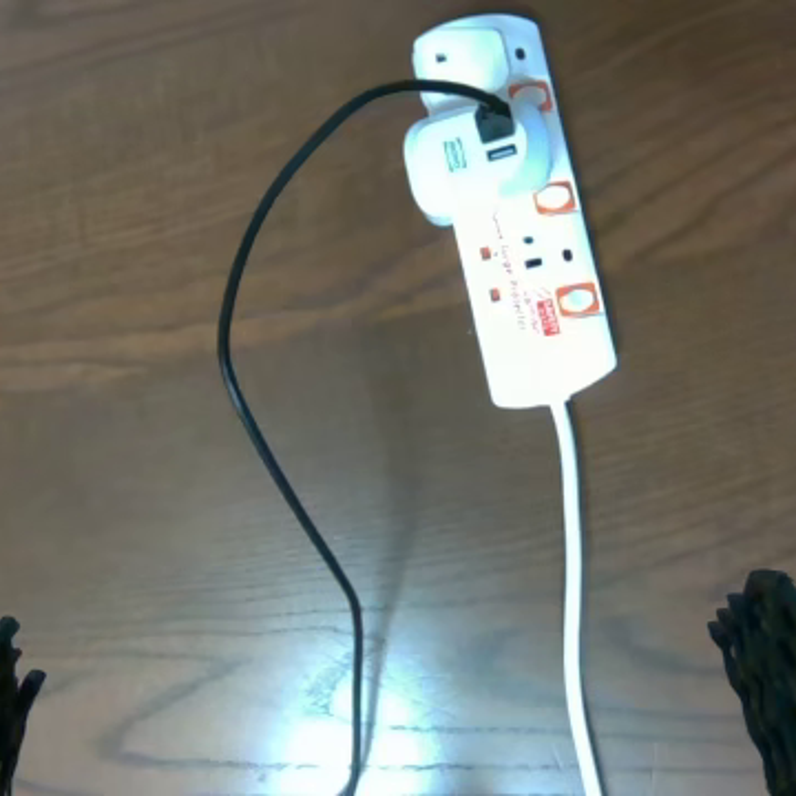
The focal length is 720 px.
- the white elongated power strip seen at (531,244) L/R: right
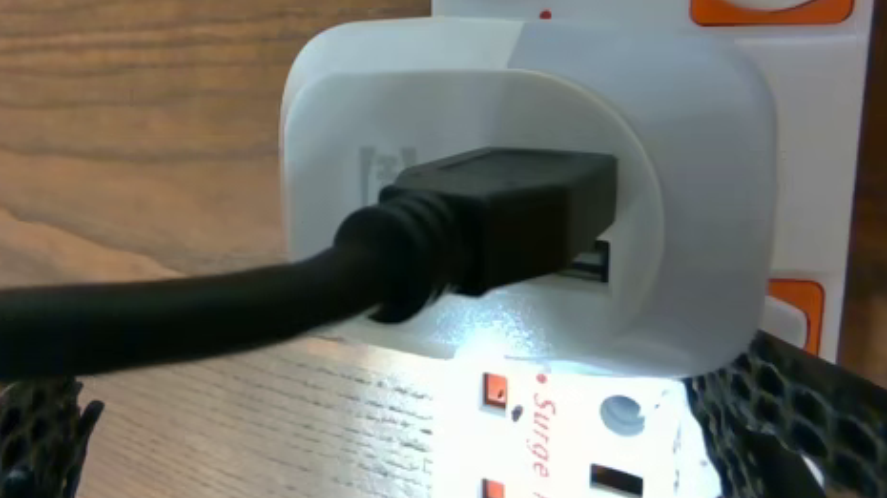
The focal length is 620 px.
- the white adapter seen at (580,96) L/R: right
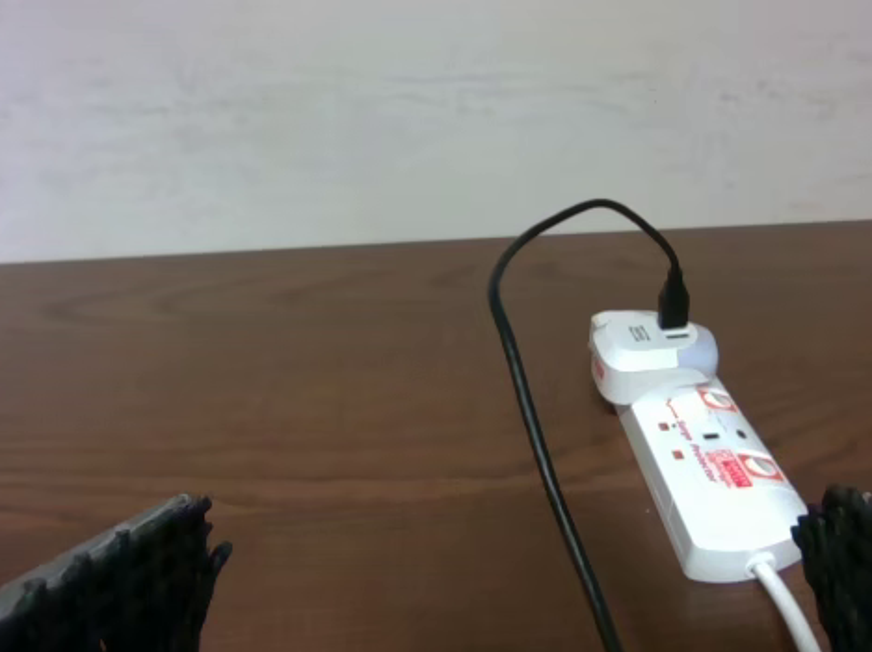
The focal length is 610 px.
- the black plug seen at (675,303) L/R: right
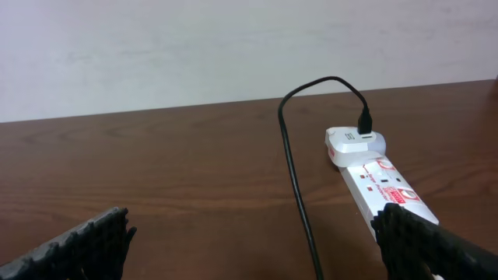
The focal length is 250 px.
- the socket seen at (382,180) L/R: right
